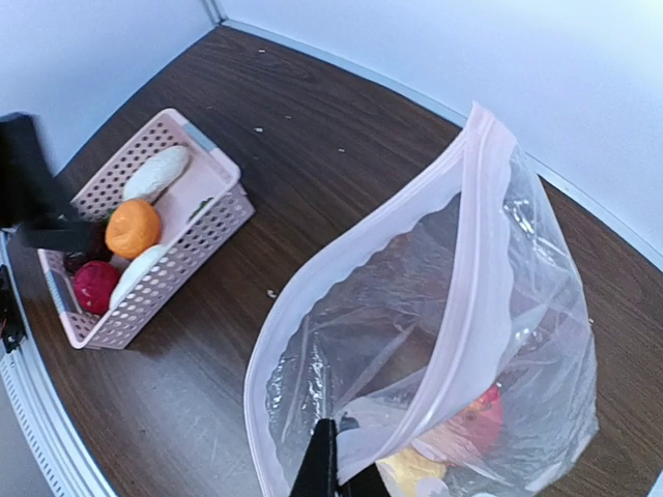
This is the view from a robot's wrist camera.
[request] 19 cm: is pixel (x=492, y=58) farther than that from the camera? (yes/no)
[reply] yes
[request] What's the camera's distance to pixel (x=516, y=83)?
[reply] approximately 35.8 cm
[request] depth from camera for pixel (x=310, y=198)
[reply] approximately 44.3 cm
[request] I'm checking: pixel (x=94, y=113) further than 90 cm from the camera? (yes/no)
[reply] no
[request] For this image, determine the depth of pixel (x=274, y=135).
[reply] approximately 49.5 cm
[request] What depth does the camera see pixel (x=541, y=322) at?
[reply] approximately 20.6 cm
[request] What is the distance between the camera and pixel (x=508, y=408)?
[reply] approximately 20.1 cm
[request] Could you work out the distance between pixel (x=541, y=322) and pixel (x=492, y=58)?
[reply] approximately 32.2 cm
